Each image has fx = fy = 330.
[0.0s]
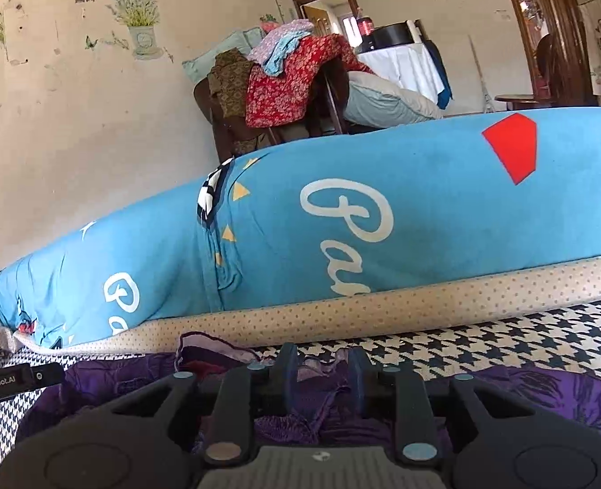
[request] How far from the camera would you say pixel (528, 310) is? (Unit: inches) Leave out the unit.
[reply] 9.6
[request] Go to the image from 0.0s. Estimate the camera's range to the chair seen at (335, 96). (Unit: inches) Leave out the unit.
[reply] 44.9
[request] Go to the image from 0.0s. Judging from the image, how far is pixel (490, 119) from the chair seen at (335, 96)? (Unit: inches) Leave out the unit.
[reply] 38.3
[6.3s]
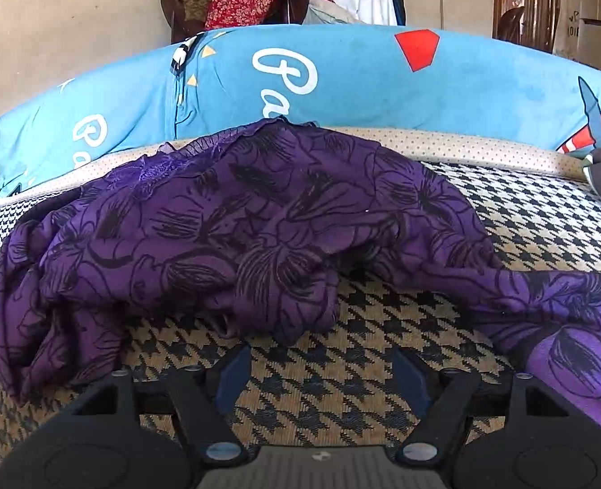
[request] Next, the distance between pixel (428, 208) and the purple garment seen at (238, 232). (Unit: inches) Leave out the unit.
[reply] 5.7
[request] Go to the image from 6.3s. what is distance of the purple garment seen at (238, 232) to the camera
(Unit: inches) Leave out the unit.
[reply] 8.3
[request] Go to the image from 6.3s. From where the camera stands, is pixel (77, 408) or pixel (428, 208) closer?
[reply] pixel (77, 408)
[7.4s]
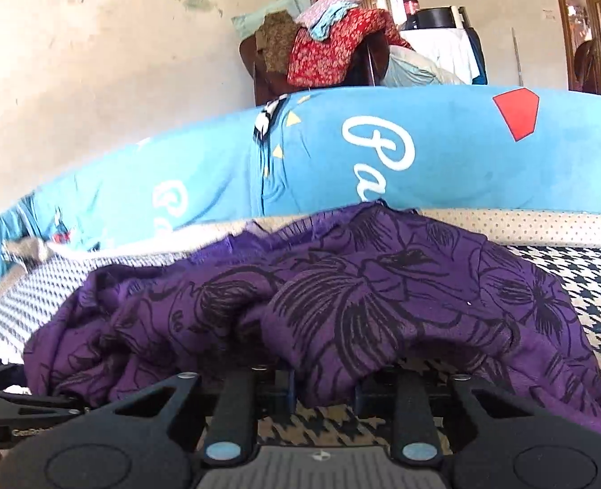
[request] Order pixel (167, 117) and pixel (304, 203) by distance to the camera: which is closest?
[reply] pixel (304, 203)
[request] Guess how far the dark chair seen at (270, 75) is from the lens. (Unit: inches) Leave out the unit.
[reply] 51.6
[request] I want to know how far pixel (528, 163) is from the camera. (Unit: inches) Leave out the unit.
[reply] 12.1
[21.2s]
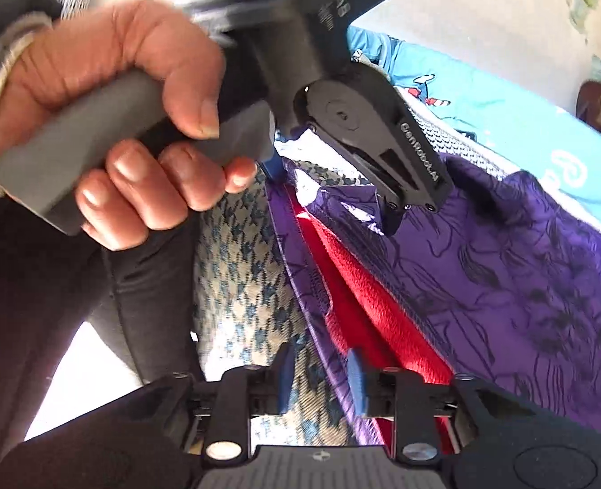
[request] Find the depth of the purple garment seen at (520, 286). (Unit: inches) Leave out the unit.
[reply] 9.1
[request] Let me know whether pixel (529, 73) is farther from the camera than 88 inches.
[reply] No
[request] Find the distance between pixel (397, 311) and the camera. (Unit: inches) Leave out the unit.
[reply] 6.4
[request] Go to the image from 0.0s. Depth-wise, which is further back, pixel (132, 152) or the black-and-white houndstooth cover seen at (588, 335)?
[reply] pixel (132, 152)
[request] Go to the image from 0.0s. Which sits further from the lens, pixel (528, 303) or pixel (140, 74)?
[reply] pixel (140, 74)
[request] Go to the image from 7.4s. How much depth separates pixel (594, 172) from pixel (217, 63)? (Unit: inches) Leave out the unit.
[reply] 42.1
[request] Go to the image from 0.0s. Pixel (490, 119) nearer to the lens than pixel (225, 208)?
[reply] Yes
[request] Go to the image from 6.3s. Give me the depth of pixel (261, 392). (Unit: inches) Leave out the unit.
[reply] 7.4
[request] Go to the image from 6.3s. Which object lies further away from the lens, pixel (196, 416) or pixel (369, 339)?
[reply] pixel (369, 339)
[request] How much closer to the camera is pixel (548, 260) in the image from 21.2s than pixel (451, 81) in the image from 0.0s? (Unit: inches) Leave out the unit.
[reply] 113.1
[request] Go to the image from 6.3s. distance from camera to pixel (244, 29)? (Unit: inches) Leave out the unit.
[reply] 15.8
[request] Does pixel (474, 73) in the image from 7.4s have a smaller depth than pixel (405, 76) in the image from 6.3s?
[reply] No
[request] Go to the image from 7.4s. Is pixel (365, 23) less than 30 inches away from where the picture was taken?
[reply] No
